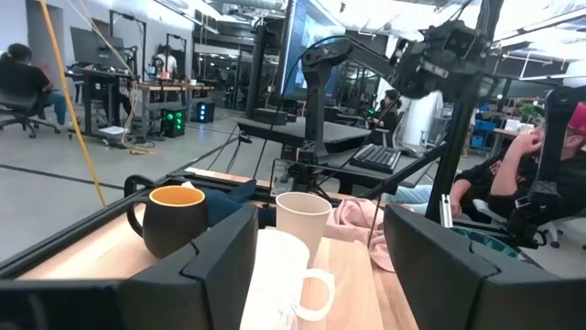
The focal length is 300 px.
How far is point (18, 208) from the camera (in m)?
2.259
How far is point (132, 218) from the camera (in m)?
0.521
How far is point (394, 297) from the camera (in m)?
0.505
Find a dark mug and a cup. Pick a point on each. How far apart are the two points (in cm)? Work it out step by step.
Dark mug: at (176, 211), depth ≈ 46.2 cm
Cup: at (312, 214), depth ≈ 41.1 cm
Gap across the image ≈ 21.0 cm
Depth gap = 46.2 - 41.1 = 5.1 cm
Straight-line distance = sqrt(gap across the image^2 + depth gap^2) = sqrt(21.0^2 + 5.1^2) = 21.6 cm
